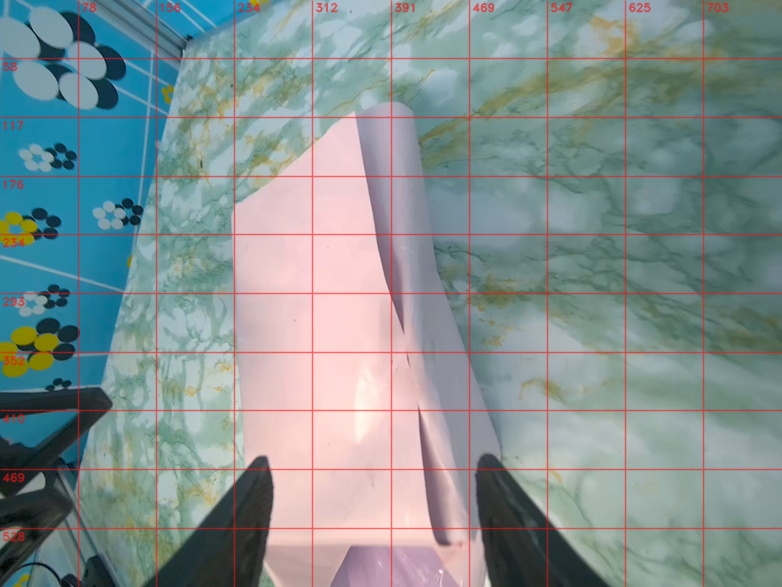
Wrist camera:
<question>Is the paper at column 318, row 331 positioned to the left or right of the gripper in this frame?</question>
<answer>left</answer>
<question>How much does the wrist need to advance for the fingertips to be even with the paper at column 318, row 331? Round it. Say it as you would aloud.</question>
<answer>four inches</answer>
